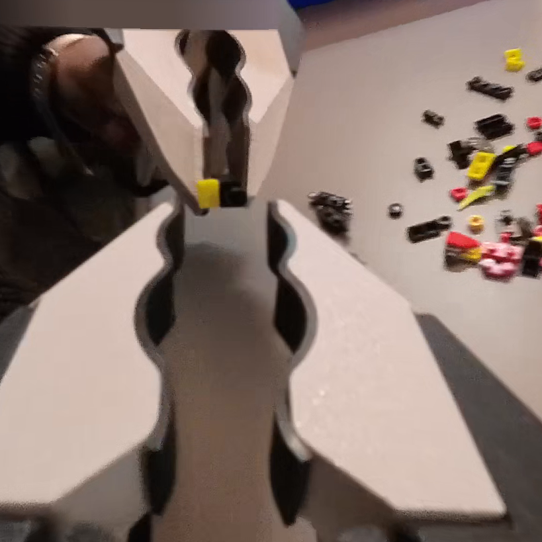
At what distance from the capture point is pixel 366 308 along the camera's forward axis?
0.316 ft

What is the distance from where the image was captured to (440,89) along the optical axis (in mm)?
370

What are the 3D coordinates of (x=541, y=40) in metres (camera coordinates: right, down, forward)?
(0.183, -0.162, 0.381)

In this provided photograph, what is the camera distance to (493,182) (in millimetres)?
296

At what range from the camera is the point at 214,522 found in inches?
8.37

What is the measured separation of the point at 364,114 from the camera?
371 mm

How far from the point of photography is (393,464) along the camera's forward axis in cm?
7.1

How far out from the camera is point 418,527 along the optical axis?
6.5 centimetres

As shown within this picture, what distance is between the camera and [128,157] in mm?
263

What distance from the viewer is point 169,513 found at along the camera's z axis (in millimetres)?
218
